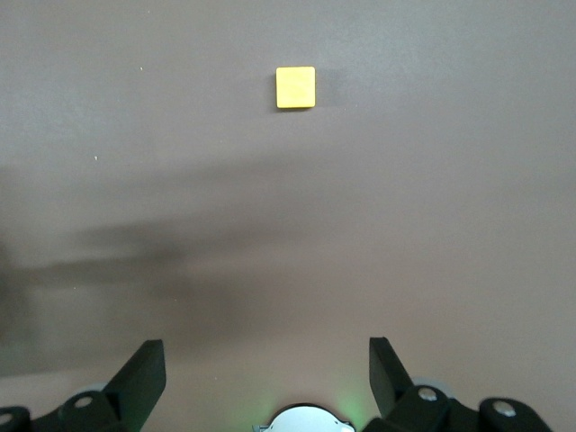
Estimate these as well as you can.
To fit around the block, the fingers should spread 2 inches.
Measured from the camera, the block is 18 inches away.
